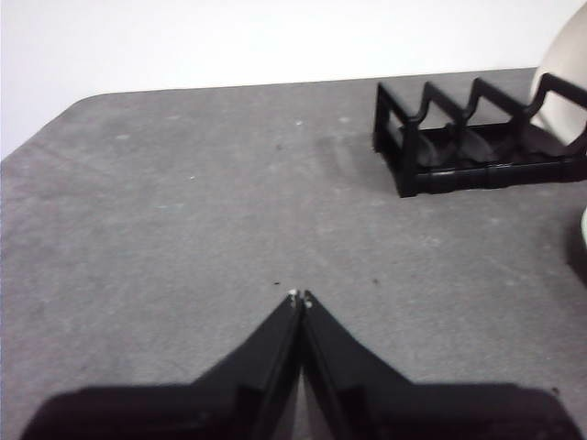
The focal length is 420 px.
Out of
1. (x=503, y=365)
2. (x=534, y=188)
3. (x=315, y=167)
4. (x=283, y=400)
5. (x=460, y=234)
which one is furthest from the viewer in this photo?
(x=315, y=167)

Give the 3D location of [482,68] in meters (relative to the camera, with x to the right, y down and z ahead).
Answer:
(0.325, -0.271, 0.745)

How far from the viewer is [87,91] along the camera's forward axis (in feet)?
2.332

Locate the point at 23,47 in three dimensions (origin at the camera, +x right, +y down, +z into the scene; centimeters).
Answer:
(-44.4, -27.8, 66.7)

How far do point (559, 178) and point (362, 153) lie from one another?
0.653ft

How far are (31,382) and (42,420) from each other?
9.58 inches

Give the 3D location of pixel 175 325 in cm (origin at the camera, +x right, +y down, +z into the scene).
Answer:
(-8.3, 7.0, 27.9)

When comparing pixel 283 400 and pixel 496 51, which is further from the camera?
pixel 496 51

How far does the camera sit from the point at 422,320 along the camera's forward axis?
0.272 metres

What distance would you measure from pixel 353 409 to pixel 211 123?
0.566 meters

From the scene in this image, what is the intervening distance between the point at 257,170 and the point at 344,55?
36.3cm

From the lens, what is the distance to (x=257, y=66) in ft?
2.338

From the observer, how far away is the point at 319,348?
92 mm

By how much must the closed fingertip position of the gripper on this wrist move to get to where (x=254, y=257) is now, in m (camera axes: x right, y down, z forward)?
(-0.037, 0.003, 0.202)

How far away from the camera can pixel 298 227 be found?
0.366 meters

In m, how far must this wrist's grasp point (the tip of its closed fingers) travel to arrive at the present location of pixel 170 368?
0.155

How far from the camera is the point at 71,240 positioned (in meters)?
0.365

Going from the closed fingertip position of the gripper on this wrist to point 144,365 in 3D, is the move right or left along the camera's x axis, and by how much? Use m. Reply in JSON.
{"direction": "left", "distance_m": 0.094}

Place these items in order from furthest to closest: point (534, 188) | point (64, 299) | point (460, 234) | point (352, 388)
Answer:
point (534, 188) → point (460, 234) → point (64, 299) → point (352, 388)

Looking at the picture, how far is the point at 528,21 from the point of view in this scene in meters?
0.705

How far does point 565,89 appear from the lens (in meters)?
0.431

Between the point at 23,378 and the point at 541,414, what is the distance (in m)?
0.288

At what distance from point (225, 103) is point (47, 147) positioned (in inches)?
9.97

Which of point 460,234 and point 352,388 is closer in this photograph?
point 352,388

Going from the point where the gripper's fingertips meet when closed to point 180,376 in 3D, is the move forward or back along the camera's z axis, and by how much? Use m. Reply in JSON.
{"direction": "forward", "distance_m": 0.114}

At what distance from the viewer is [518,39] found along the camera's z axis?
2.369 feet

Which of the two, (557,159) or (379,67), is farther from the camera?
(379,67)
